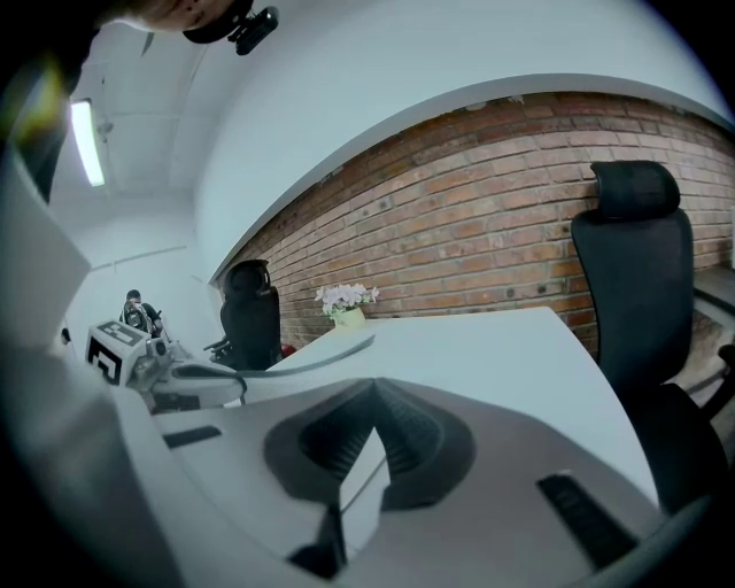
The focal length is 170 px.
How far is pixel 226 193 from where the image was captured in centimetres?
108.2

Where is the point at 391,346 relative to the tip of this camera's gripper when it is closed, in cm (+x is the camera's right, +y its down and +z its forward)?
(5.9, 10.4, 37.7)

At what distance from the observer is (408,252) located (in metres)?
0.65

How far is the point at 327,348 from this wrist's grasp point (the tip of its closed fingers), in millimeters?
504

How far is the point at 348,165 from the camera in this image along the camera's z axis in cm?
66.4

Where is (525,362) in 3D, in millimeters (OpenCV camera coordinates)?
(292, 135, 254)

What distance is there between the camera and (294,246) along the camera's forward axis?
0.97 meters

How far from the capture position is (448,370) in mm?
321

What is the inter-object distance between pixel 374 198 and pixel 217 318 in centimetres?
326.1

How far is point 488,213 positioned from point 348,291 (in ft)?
1.85

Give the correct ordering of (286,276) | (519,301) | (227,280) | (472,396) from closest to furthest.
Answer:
(472,396) < (519,301) < (227,280) < (286,276)

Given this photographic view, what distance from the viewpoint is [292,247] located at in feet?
3.24

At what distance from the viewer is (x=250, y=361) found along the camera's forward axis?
659 millimetres

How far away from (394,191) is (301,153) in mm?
451

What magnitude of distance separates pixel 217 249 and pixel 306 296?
1.41 metres

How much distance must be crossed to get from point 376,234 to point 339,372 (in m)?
0.53

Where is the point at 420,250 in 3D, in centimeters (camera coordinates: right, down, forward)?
(17.8, -15.3, 62.1)

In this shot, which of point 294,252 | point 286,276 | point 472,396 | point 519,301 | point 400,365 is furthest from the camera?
point 286,276

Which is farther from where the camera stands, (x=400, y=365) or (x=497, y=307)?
(x=497, y=307)

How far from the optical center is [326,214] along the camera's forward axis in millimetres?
792

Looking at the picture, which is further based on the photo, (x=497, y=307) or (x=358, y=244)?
(x=358, y=244)

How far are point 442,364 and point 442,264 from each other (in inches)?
14.64

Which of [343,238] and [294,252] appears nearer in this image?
[343,238]

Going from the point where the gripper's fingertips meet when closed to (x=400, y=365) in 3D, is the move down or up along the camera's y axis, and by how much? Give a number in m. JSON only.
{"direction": "down", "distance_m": 0.121}

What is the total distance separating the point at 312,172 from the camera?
628 millimetres

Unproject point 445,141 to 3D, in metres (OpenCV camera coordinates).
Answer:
(0.249, -0.522, 0.463)

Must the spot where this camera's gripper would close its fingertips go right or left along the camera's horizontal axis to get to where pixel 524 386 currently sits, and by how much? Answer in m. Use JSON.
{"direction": "right", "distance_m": 0.254}
